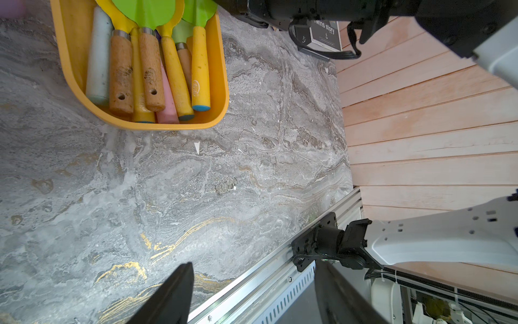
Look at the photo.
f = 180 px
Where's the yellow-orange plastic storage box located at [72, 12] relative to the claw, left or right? left
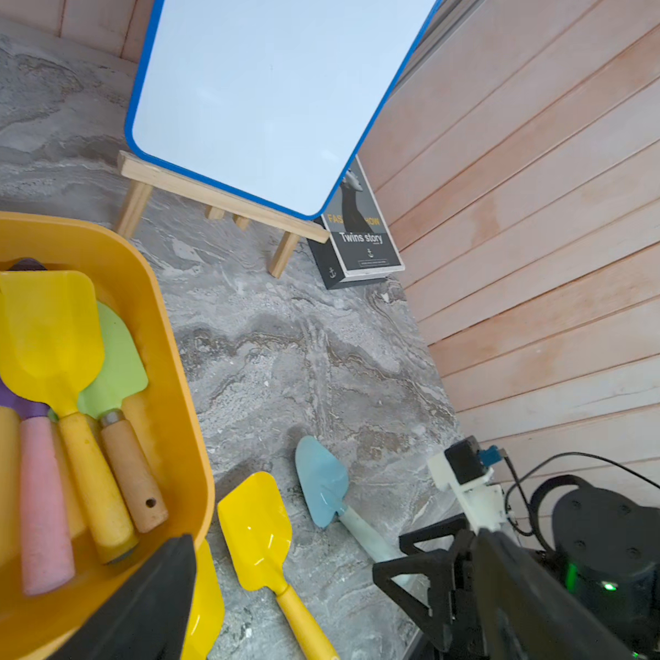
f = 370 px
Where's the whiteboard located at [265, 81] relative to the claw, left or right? left
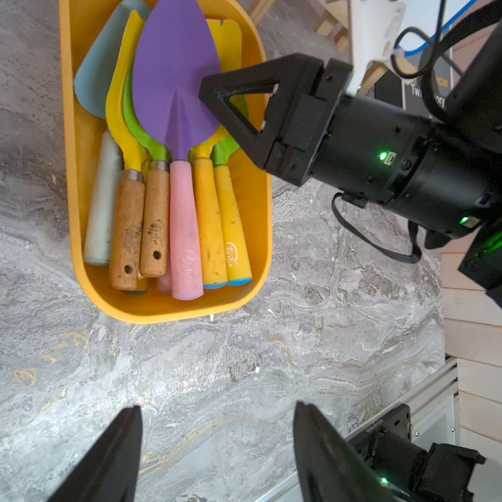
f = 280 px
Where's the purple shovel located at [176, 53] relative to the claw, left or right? left
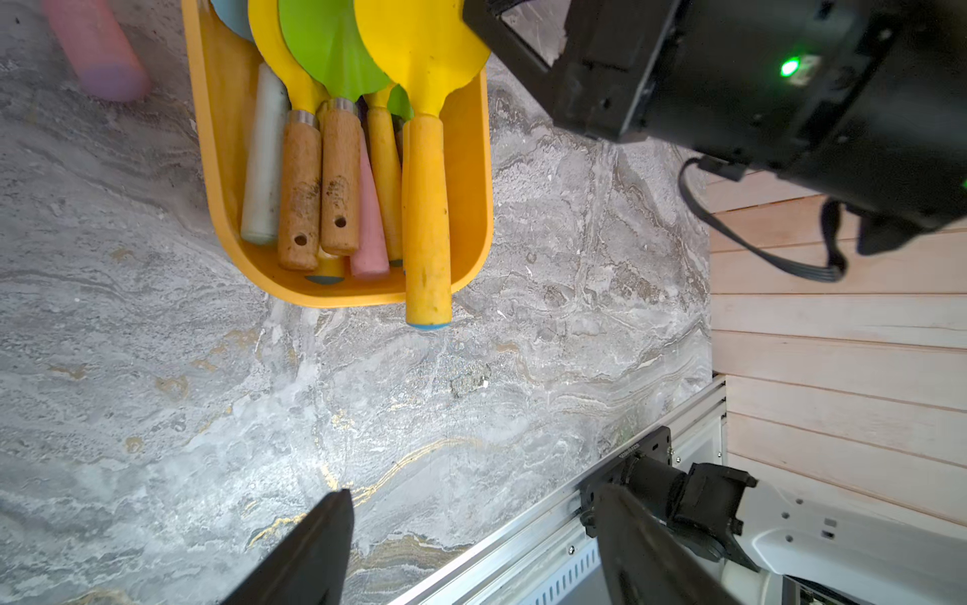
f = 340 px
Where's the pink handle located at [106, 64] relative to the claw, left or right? left
